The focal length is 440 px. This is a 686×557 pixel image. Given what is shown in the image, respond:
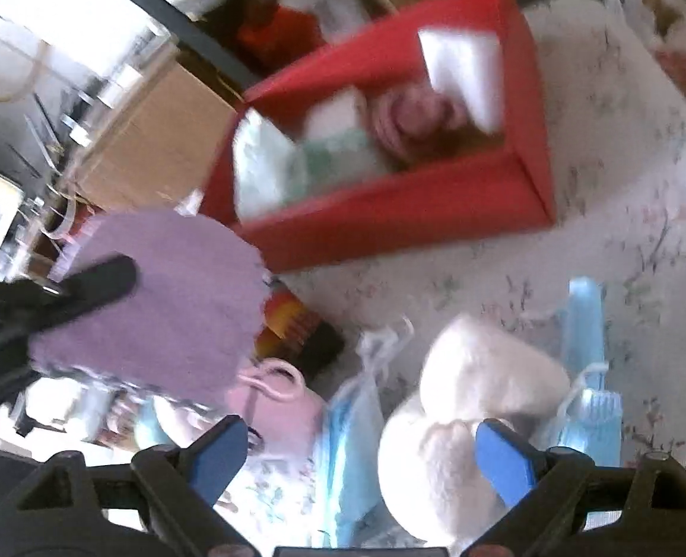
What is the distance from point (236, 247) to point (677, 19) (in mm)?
592

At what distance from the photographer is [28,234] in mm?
970

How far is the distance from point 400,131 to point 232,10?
59.6 centimetres

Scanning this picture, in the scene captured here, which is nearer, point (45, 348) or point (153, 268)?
point (45, 348)

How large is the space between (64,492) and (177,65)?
0.719 m

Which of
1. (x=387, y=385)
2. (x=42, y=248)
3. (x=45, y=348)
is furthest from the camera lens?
(x=42, y=248)

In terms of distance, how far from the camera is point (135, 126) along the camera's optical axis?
72.2 cm

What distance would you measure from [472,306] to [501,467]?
153mm

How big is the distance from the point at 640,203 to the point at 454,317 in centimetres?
12.7

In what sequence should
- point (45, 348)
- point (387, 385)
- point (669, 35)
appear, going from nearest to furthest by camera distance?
point (45, 348)
point (387, 385)
point (669, 35)

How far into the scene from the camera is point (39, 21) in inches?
29.62

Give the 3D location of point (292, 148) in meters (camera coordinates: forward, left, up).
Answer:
(0.296, 0.035, 0.090)

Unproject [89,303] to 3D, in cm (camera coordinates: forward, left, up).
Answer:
(16.2, 10.5, -0.8)

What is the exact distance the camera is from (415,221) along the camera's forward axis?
256mm

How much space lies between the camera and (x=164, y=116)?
2.331 feet

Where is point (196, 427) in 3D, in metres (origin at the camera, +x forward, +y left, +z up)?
(0.233, 0.085, -0.084)

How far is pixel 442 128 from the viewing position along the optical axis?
0.275 meters

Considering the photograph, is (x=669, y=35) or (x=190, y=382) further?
(x=669, y=35)

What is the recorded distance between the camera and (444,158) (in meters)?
0.291

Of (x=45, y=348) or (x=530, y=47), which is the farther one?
(x=530, y=47)

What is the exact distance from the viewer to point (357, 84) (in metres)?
0.384

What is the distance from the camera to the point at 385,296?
0.945ft

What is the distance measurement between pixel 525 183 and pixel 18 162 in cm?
140.5
